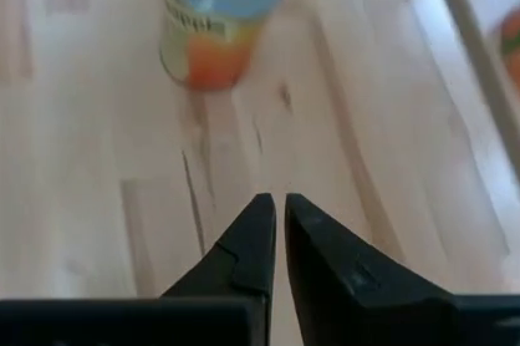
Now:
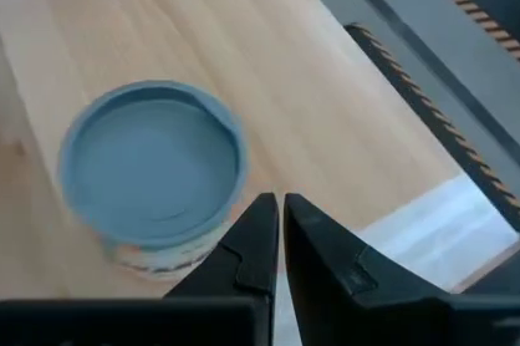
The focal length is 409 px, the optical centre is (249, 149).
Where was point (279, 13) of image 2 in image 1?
out of view
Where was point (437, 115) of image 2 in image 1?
out of view
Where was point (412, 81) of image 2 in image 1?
hidden
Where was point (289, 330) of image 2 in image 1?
out of view
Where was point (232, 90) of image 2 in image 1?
out of view
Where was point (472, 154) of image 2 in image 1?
out of view
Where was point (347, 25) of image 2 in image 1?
out of view
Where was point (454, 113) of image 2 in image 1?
out of view
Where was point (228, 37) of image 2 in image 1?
out of view
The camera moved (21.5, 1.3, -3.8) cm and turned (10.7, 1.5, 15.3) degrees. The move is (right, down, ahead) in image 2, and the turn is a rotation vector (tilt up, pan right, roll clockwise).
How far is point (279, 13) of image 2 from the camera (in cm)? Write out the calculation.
In image 1: out of view, so can't triangulate
Depth by eye: about 26.9 cm
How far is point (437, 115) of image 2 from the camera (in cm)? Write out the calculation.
In image 1: out of view, so can't triangulate
Depth by eye: about 145.4 cm
